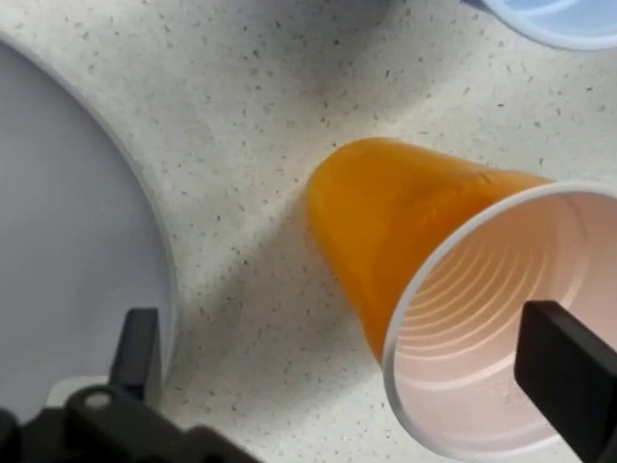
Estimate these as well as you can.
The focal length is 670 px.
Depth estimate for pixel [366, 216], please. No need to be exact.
Approx. 0.23 m
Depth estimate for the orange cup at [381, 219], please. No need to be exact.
Approx. 0.22 m
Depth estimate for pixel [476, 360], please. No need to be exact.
Approx. 0.25 m
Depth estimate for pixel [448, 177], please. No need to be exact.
Approx. 0.21 m
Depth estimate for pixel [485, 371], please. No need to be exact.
Approx. 0.25 m
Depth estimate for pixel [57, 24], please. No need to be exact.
Approx. 0.23 m
